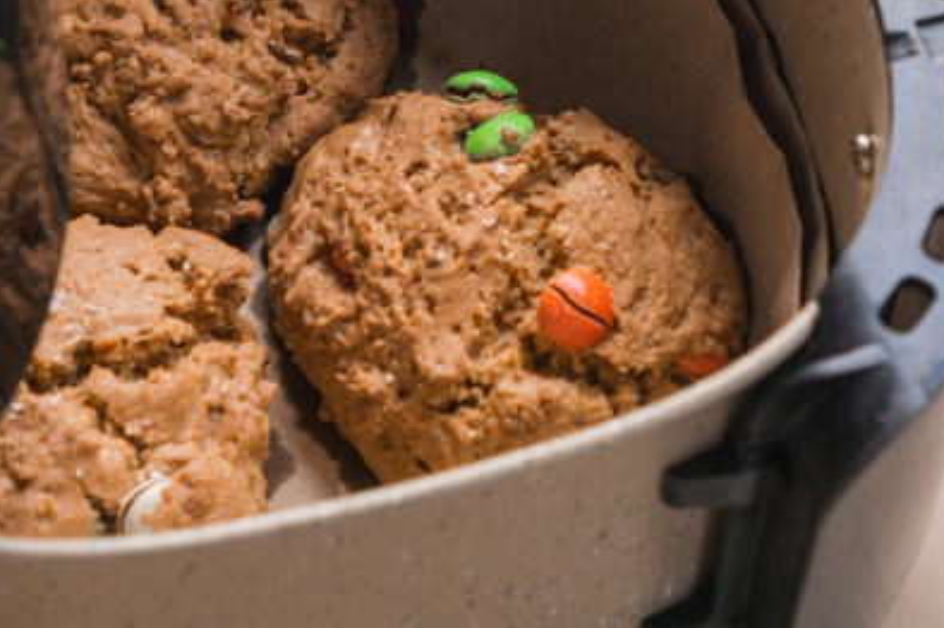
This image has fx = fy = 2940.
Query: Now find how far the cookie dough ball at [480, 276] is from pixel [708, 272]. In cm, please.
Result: roughly 4.7 cm
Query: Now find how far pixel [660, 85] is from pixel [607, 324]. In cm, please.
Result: roughly 7.8 cm
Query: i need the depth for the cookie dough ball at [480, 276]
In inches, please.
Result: roughly 23.7 in
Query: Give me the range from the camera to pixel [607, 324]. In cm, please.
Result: roughly 59.1 cm
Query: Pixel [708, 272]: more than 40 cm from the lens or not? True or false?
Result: true
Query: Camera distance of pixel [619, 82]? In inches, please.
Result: roughly 26.1 in
